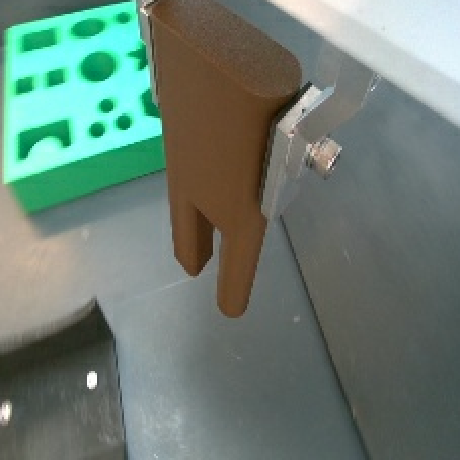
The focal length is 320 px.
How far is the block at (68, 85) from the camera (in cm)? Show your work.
Actual size ~ 22.7 cm
Edges: (54, 19), (91, 191)
Size in the image = sqrt((91 - 54)**2 + (191 - 19)**2) = 176 px
Distance = focal length * actual size / size in the image = 320 * 22.7 / 176 = 41.3 cm
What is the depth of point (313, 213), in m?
0.351
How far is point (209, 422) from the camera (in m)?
0.290
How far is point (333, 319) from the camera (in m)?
0.316
